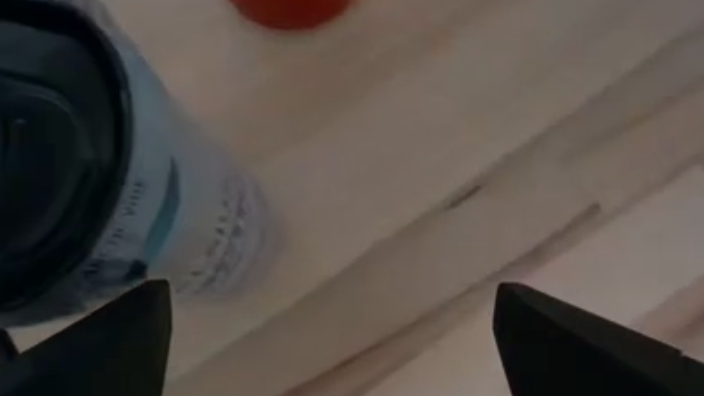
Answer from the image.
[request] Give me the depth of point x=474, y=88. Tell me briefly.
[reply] 250 mm, roughly.
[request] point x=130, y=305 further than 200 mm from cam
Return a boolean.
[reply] false
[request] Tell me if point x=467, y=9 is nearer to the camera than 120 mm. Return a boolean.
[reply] false
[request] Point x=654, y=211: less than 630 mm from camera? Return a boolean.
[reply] true
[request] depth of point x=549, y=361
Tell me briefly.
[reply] Depth: 92 mm.
